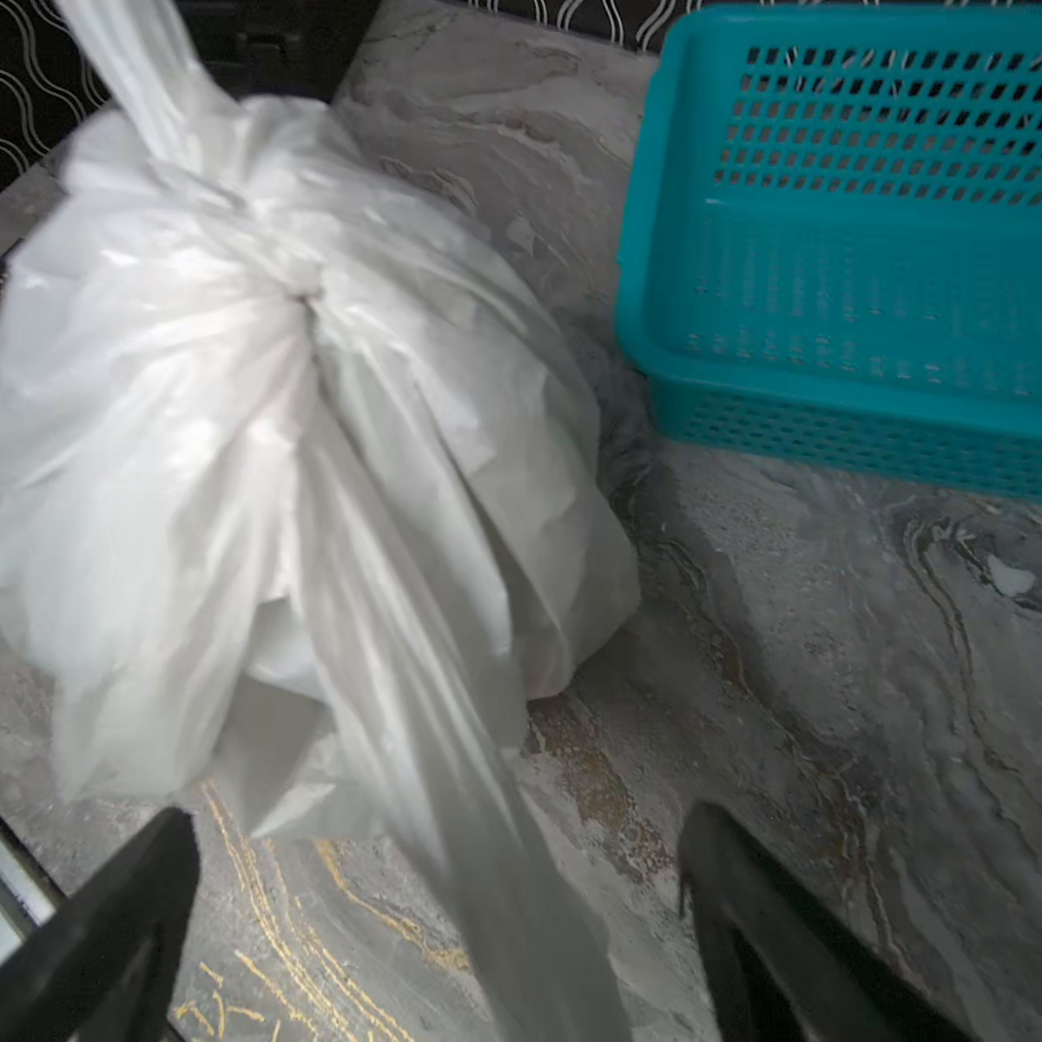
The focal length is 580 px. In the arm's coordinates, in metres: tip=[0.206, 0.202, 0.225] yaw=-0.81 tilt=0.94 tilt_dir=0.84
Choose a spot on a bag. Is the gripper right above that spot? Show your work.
Bag: pixel (299, 548)
Spot straight below the gripper: (452, 843)
Error right in the image ≈ -0.024 m
Error up in the image ≈ 0.041 m
Image right, in the arm's axes = (cos(yaw), sin(yaw)) = (cos(-0.81), sin(-0.81)) = (0.689, -0.724)
Image up, in the arm's axes = (-sin(yaw), cos(yaw)) = (0.724, 0.689)
Move = error right × image right + error up × image up = -0.024 × (0.689, -0.724) + 0.041 × (0.724, 0.689) = (0.013, 0.046) m
Target = tip + move = (0.206, 0.202) + (0.013, 0.046) = (0.219, 0.248) m
Length of the move = √(0.013² + 0.046²) = 0.048 m
Lined up (within 0.02 m)? 0.048 ≥ 0.02, so no
